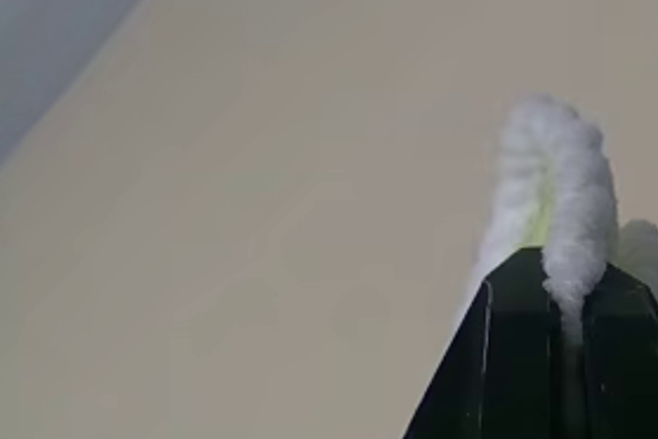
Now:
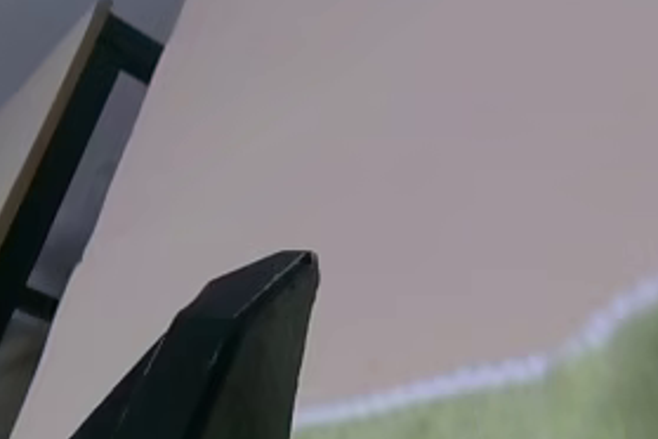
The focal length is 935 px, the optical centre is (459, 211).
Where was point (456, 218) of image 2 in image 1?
out of view
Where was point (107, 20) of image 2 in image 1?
out of view
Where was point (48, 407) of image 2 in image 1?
out of view
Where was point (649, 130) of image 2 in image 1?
out of view
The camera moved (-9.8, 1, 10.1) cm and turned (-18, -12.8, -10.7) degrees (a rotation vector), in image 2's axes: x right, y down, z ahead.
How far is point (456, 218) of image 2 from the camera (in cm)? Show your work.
In image 1: out of view, so can't triangulate
Depth by eye ≈ 35.9 cm
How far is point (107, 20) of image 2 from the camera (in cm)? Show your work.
In image 1: out of view, so can't triangulate
Depth by eye ≈ 145.0 cm
